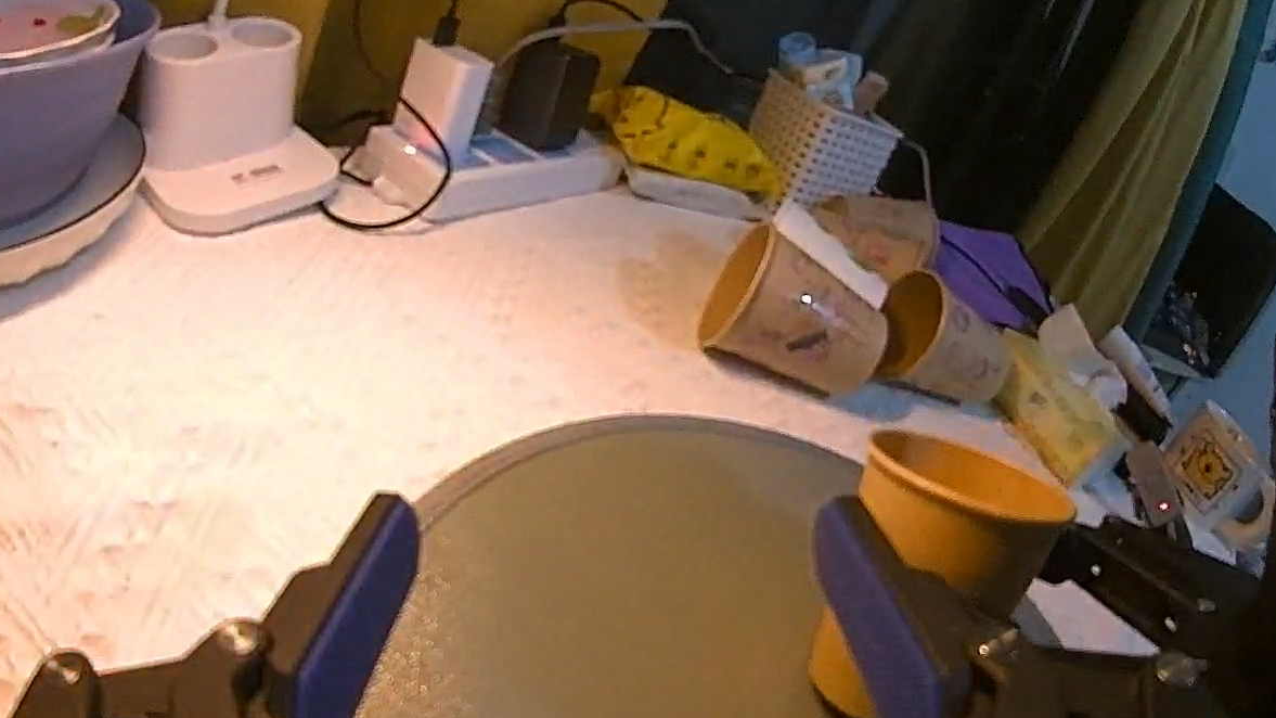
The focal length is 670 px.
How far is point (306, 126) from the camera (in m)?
0.36
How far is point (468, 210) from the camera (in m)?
0.36
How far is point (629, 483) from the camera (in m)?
0.24
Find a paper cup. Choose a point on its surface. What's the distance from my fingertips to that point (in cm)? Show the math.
Where the fingertips would meet: pixel (610, 509), depth ≈ 13.1 cm
Paper cup: pixel (781, 313), depth ≈ 30.8 cm
Ahead = object depth − fingertip depth = 30.8 − 13.1 = 17.7 cm
Right of the fingertips ≈ 8.1 cm
Down from the fingertips ≈ -4.6 cm
Total distance = √(ahead² + right² + down²) = √(17.7² + 8.1² + (-4.6)²) = 20.0 cm
